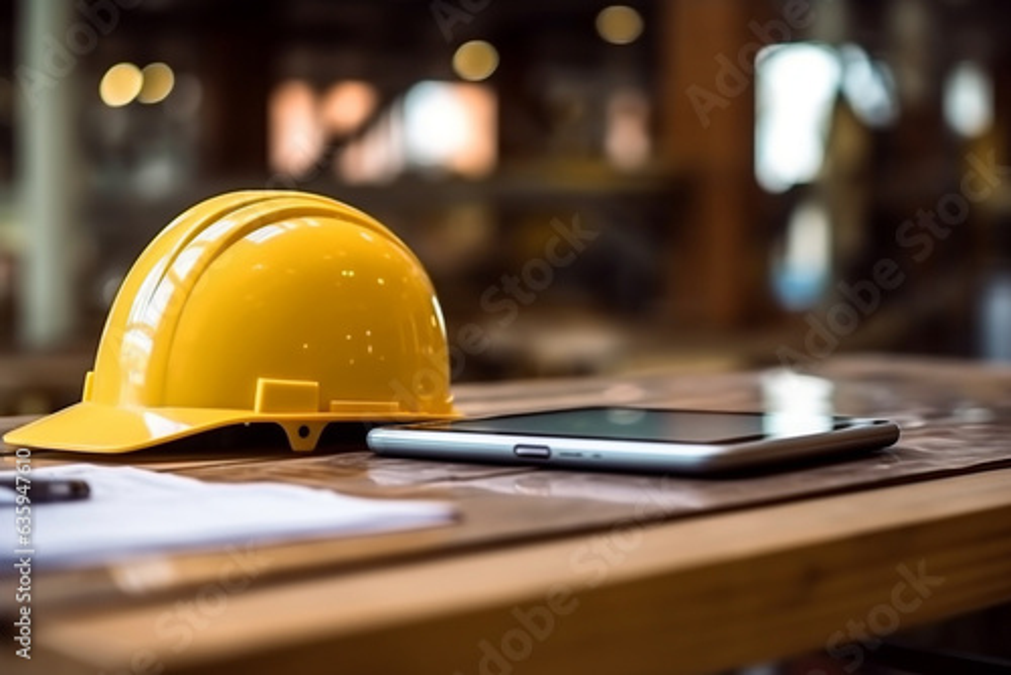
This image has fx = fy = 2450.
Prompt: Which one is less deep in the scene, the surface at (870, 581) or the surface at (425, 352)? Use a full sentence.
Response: For the surface at (870, 581) versus the surface at (425, 352), closer to the camera is the surface at (870, 581).

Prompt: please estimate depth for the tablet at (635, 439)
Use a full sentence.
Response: Seen from the camera, the tablet at (635, 439) lies at a depth of 1.22 m.

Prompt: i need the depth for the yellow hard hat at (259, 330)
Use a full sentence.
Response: In this image, the depth of the yellow hard hat at (259, 330) is roughly 1.36 m.

